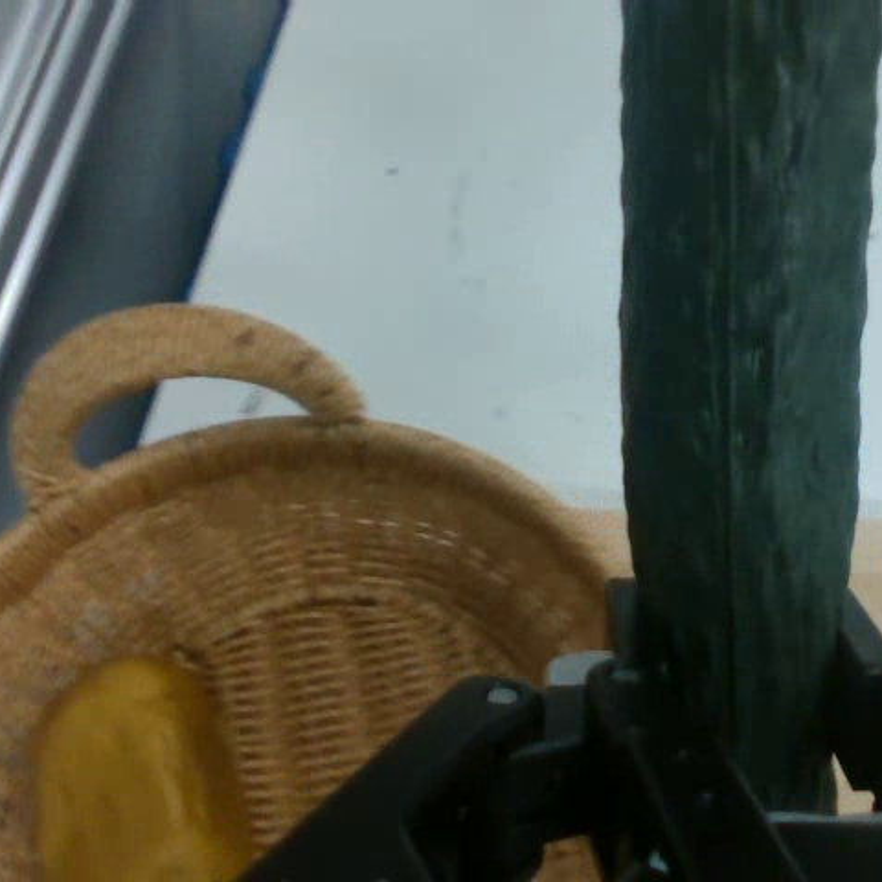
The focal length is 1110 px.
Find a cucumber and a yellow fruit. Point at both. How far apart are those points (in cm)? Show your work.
Cucumber: at (743, 368), depth ≈ 13.1 cm
Yellow fruit: at (114, 772), depth ≈ 34.3 cm
Difference across the image ≈ 19.0 cm
Depth difference = 34.3 - 13.1 = 21.2 cm
Distance = √(difference across the image² + depth difference²) = √(19.0² + 21.2²) = 28.5 cm
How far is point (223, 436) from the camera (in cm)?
35.2
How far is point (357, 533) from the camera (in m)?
0.393
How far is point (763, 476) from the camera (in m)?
0.136
